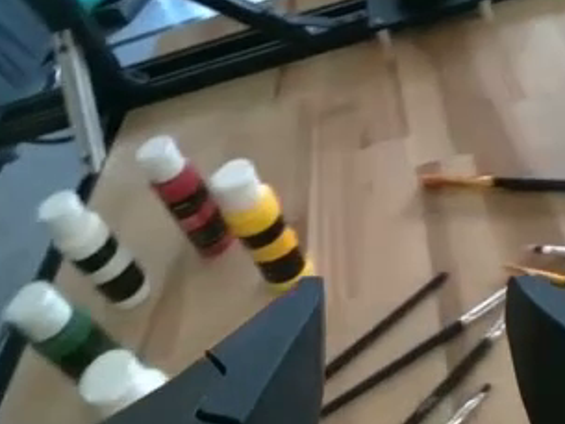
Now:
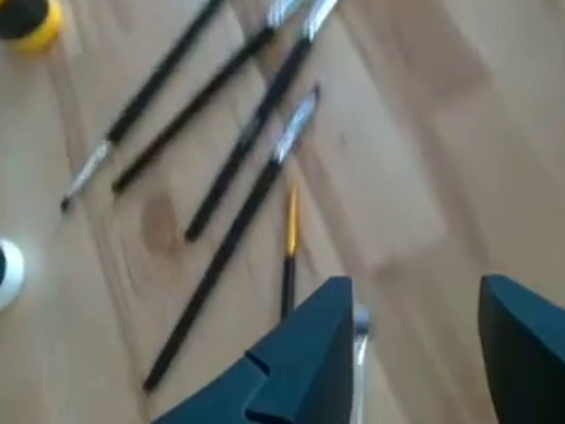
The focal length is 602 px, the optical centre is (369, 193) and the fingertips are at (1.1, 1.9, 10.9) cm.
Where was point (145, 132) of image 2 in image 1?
[348, 378]
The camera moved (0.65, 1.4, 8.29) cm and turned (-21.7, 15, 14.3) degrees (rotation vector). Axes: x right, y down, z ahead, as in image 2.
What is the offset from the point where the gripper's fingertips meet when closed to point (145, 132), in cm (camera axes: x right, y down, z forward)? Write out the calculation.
Same point in image 1: (348, 378)
Lens distortion: small
With the camera's turn undone = (348, 378) rotated by (21.7, -15, -14.3) degrees = (208, 167)
Shift in x = 208 − 145 = 63 px
Pixels from centre = 208 − 369 = -161 px
Depth = (focal length × move right − pixels from centre × move ahead) ÷ shift = (602 × 0.65 − (-161) × 8.29) ÷ 63 = (391.3 − (-1334.69)) ÷ 63 = 1725.99 ÷ 63 = 27.4 cm
Right of the camera = (x − centre x) × depth ÷ focal length = (145 − 369) × 27.4 ÷ 602 = -10.2 cm
Down from the camera = (y − centre y) × depth ÷ focal length = (132 − 193) × 27.4 ÷ 602 = -2.8 cm
Offset = (right, down, depth) − fingertips = (-10.2, -2.8, 27.4) − (1.1, 1.9, 10.9) = (-11.3, -4.7, 16.5) cm
Between the fingers? no
